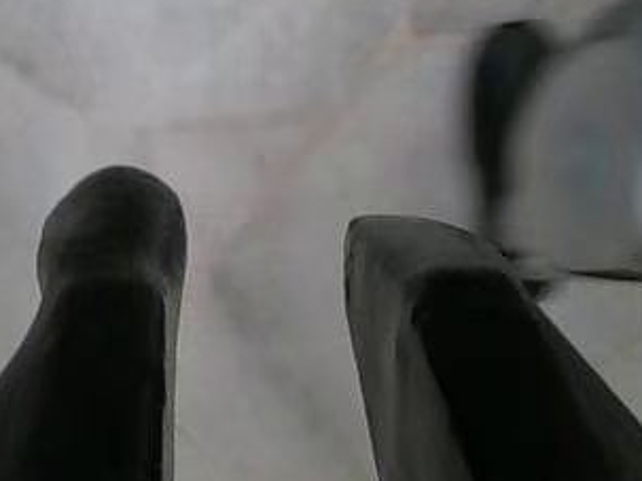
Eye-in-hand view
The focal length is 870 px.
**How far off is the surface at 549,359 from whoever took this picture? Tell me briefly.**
Looks like 2.7 in.

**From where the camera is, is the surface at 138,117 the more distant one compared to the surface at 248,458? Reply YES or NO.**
NO.

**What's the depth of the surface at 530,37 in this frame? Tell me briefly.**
23.2 in, roughly.

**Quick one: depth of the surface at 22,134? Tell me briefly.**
Roughly 24.2 in.

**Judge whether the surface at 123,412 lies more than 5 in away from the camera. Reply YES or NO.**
NO.

